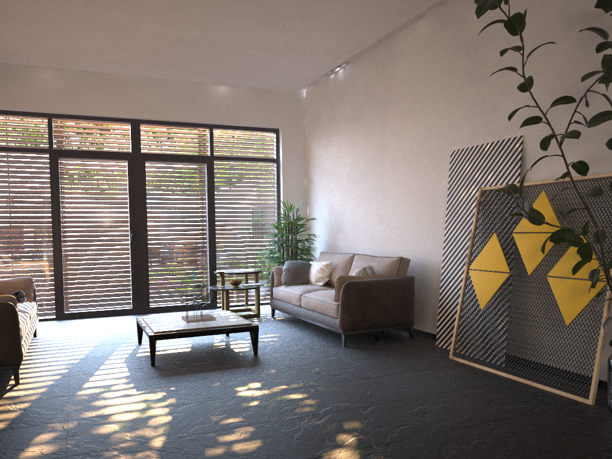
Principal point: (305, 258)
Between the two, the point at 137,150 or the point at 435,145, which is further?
the point at 137,150

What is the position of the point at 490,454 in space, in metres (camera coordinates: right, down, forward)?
(0.99, 1.05, 2.84)

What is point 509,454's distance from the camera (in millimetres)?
2840

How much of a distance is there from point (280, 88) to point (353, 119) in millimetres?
1495

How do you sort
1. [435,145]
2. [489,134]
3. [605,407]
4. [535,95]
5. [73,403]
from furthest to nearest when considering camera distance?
1. [435,145]
2. [489,134]
3. [535,95]
4. [73,403]
5. [605,407]

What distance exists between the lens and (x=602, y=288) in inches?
146

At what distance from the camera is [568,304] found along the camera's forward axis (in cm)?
392

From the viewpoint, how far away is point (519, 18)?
3.45 meters

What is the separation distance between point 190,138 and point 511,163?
5.18 m

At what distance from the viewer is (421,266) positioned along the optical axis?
237 inches

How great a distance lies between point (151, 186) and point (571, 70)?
5.92 m

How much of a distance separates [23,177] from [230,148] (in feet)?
9.91

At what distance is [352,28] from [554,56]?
230 centimetres

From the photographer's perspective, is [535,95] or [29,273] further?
[29,273]

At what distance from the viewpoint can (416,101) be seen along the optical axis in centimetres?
600

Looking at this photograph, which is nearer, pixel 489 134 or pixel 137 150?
pixel 489 134

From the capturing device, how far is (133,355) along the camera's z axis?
17.3 ft

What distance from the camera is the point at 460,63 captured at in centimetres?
531

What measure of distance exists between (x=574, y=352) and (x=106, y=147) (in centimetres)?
663

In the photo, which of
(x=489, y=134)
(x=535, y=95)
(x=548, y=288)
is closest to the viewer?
(x=548, y=288)

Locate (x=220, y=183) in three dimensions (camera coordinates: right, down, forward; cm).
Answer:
(-137, -121, 847)

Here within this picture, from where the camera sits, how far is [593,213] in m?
3.87

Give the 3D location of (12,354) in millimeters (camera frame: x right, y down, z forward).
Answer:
(-2361, 774, 4263)
